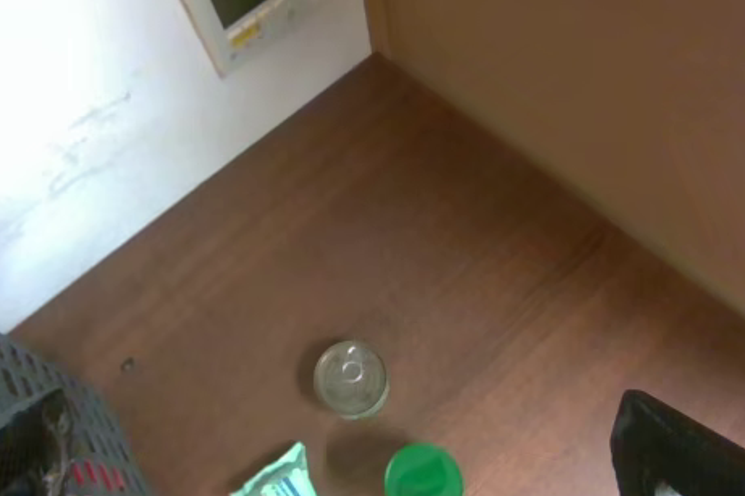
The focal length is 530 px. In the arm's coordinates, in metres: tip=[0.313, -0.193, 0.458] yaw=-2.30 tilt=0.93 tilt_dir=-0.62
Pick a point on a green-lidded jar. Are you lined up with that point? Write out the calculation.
Green-lidded jar: at (422, 475)
Going straight down, the gripper lands at: (413, 487)
Gap right in the image: about 0.008 m
Gap up in the image: about 0.008 m
Image right, in the arm's axes = (cos(yaw), sin(yaw)) = (cos(-2.30), sin(-2.30)) = (-0.666, -0.746)
Image up, in the arm's axes = (-sin(yaw), cos(yaw)) = (0.746, -0.666)
Move = gap right * image right + gap up * image up = 0.008 * (-0.666, -0.746) + 0.008 * (0.746, -0.666) = (0.001, -0.011) m
New position = tip + move = (0.313, -0.193) + (0.001, -0.011) = (0.314, -0.204) m
Distance to move = sqrt(0.001^2 + (-0.011)^2) = 0.011 m
Lined up (within 0.02 m)? 0.011 < 0.02, so yes
